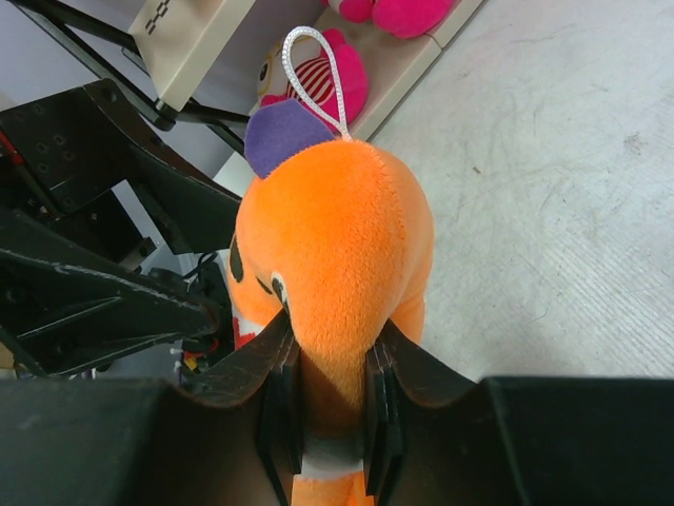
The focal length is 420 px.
Q1. What's the camera depth reading for the shark located at (337, 242)?
A1. about 10.6 centimeters

Q2. How far from the camera would you say the surface at (25, 116) is?
A2. about 18.6 centimeters

Q3. In this picture, how far from the camera is the surface at (548, 339)?
A3. about 32.8 centimeters

Q4. distance camera the surface at (337, 46)
A4. about 44.4 centimeters

Q5. How far is the surface at (48, 196) from me, looking through this camera?
A5. about 19.2 centimeters

